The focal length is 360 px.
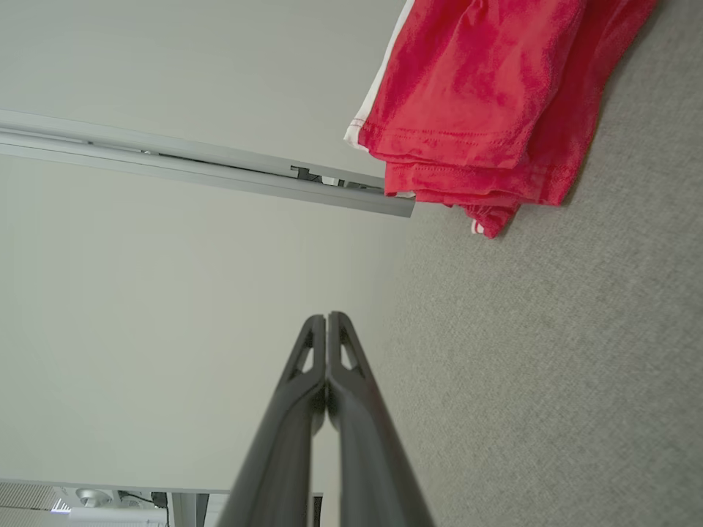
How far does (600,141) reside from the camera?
0.655 feet

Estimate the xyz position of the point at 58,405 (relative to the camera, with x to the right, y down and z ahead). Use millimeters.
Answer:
(-719, 348, 799)

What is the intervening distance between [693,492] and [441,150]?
0.194m

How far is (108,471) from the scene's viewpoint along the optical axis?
35.73 inches

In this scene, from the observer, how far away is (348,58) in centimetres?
62.2

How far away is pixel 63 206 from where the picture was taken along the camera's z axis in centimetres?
60.6

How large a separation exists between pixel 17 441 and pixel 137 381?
415mm

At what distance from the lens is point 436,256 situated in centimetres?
36.1

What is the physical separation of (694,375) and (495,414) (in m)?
0.116

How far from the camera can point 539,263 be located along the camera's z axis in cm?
22.3

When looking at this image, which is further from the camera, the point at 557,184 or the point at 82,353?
the point at 82,353

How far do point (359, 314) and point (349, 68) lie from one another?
1.555 feet

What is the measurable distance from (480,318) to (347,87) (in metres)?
0.514

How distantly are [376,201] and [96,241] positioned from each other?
535 millimetres

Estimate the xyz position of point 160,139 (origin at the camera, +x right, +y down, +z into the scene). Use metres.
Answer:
(-0.335, -0.218, 0.623)

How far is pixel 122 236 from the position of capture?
25.61 inches

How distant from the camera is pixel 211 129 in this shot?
2.106 ft

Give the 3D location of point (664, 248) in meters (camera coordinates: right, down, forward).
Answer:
(0.129, -0.006, 0.156)

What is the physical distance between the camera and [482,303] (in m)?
0.271

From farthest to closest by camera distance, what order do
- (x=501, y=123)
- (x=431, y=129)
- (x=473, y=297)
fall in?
(x=473, y=297) > (x=431, y=129) > (x=501, y=123)

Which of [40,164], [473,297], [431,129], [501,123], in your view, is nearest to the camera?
[501,123]

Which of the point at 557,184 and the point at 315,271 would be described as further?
the point at 315,271

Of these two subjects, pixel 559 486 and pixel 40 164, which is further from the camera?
pixel 40 164
